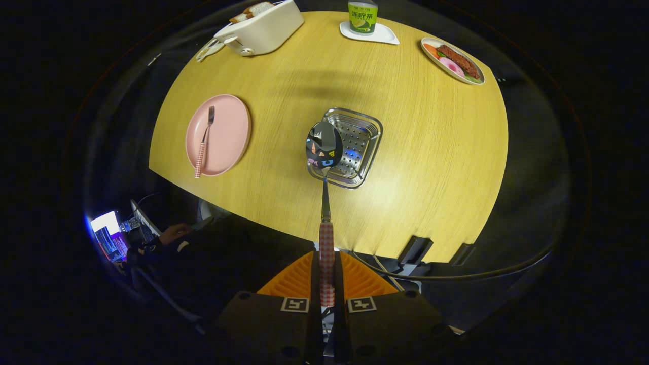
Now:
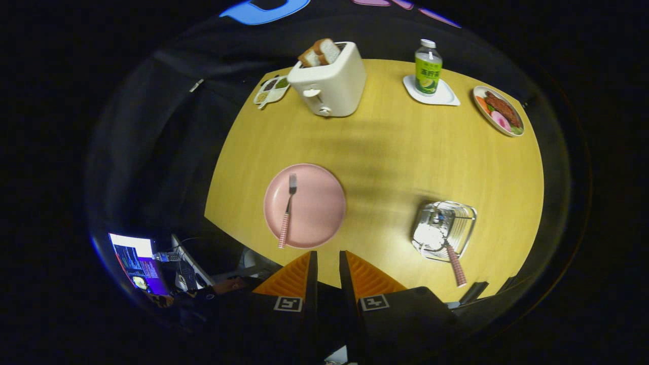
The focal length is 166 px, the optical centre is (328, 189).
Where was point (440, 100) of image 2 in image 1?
[376, 39]
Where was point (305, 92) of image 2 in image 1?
[226, 40]
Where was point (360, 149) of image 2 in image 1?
[274, 77]
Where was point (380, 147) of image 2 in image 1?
[294, 73]
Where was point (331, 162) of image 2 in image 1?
[246, 92]
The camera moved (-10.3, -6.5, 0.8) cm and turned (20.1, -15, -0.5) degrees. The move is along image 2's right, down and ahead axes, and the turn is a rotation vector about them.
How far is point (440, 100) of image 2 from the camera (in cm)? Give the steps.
Match in image 1: (376, 39)
Lens distortion: too large to triangulate
Estimated depth ≈ 29.8 cm
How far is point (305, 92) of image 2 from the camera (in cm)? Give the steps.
Match in image 1: (226, 40)
Lens distortion: too large to triangulate
Estimated depth ≈ 28.7 cm
